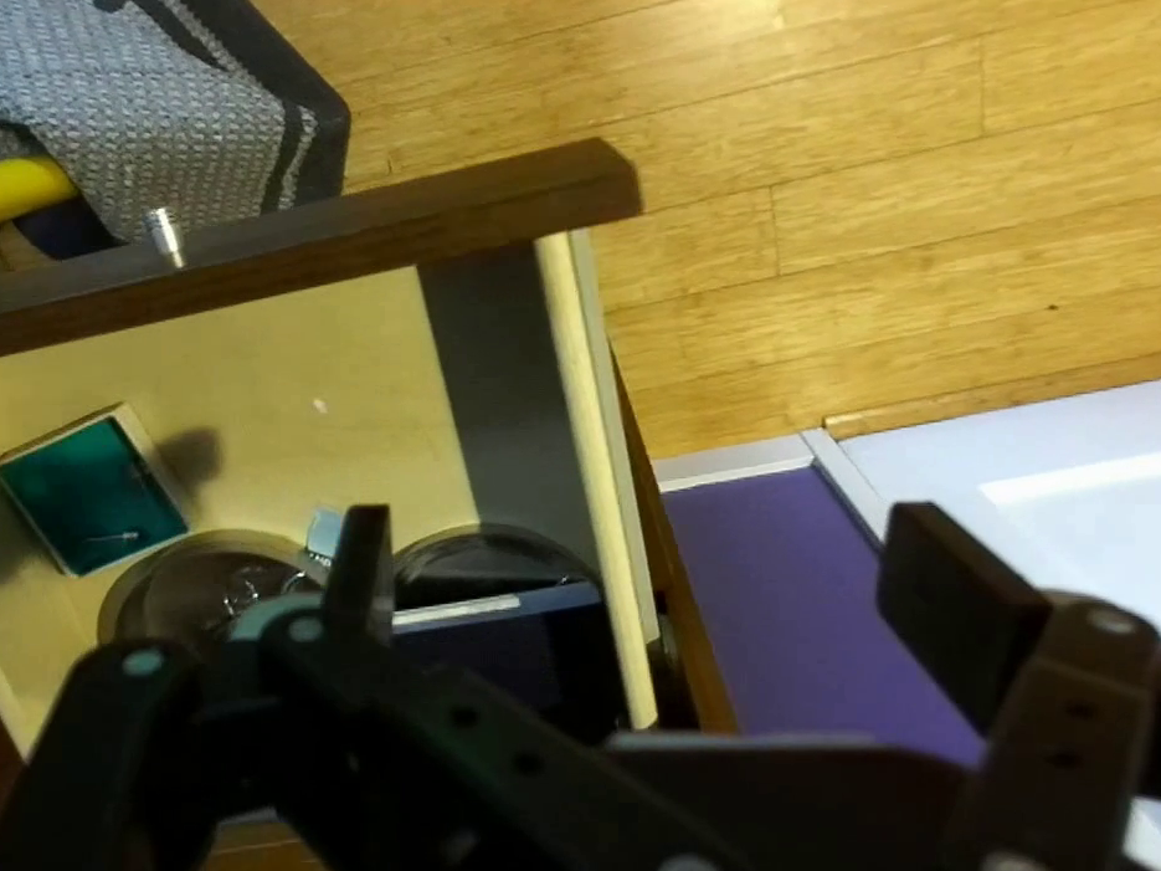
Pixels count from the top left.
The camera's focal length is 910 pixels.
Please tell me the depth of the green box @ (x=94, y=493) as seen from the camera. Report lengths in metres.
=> Depth: 0.453 metres.
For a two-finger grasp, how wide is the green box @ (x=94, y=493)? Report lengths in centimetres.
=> I'd put it at 7.0 centimetres.
